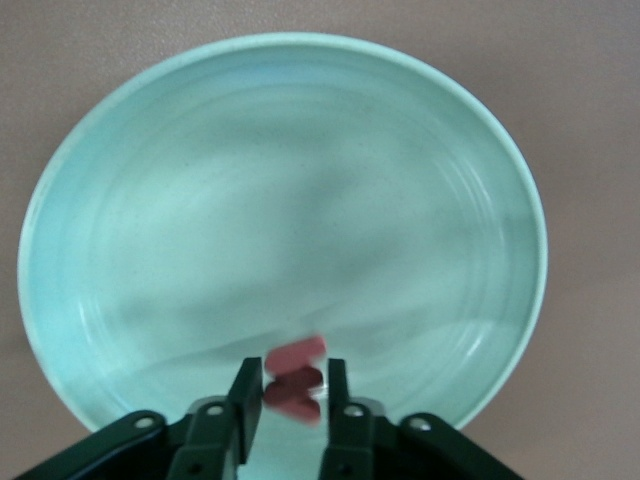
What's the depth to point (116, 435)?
approx. 0.105 meters
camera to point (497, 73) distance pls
approx. 0.149 meters
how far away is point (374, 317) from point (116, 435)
approx. 0.110 meters
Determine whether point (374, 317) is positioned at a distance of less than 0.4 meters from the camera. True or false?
true
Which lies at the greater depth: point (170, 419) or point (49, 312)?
point (170, 419)
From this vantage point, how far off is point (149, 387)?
approx. 0.171 meters
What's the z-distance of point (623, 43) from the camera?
approx. 0.150 meters
